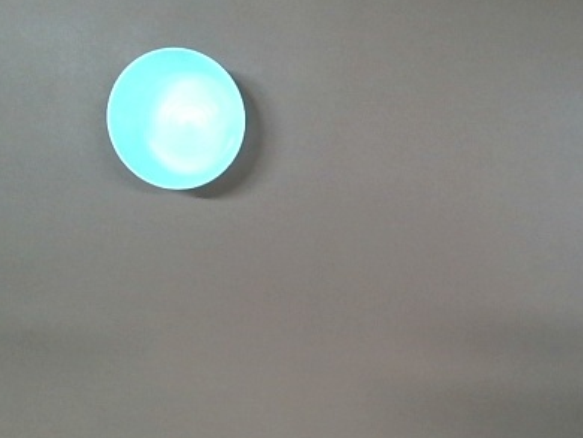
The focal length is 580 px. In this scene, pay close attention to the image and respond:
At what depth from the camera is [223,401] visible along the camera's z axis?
573 mm

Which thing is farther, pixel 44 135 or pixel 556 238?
pixel 44 135

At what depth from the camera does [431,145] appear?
0.535m

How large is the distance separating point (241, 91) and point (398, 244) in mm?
204

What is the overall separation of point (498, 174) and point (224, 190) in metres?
0.257

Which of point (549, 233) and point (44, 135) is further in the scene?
point (44, 135)

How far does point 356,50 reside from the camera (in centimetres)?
53.6

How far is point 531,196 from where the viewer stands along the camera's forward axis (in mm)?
528

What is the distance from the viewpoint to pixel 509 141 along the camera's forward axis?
1.729 feet

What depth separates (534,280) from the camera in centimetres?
53.3

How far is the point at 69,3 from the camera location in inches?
22.07

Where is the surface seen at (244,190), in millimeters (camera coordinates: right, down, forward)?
(-43, -26, 556)

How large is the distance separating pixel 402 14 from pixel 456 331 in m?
0.300

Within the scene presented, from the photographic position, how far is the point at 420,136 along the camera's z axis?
21.07 inches

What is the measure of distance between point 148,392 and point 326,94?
0.339 metres

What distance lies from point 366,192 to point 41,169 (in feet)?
1.022

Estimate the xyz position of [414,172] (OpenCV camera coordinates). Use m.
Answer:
(0.116, -0.043, 0.538)

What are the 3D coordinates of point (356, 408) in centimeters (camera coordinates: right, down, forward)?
(6.5, 18.8, 56.0)

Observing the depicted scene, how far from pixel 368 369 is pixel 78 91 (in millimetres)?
382

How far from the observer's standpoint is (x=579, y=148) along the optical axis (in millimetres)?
520
